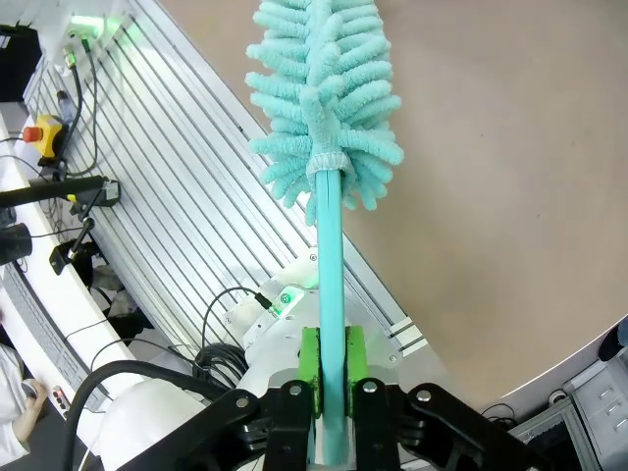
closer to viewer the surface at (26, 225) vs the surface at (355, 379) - The surface at (355, 379)
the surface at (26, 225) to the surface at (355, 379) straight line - 83 centimeters
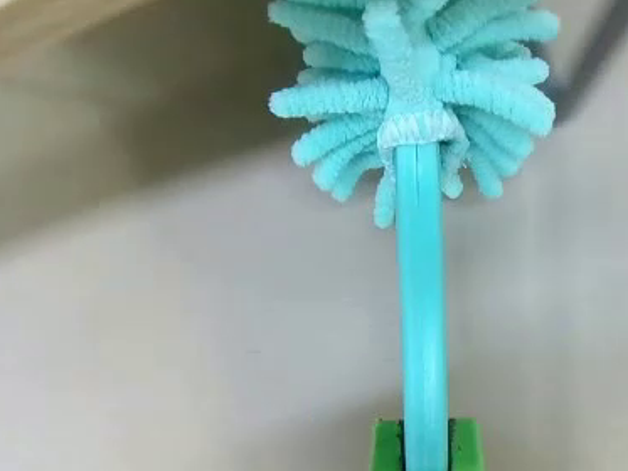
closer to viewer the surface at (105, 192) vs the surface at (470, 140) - The surface at (470, 140)
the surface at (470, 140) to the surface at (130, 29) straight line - 19 centimeters
